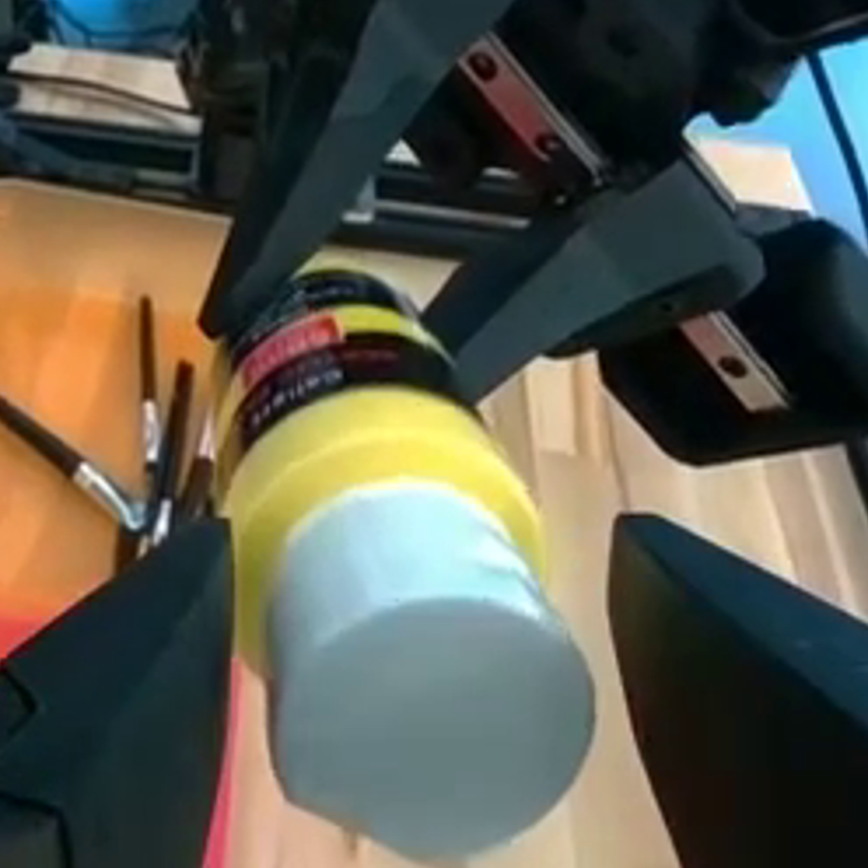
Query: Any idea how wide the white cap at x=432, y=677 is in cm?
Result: 2.5
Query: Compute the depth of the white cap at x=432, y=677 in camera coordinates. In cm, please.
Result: 8.9
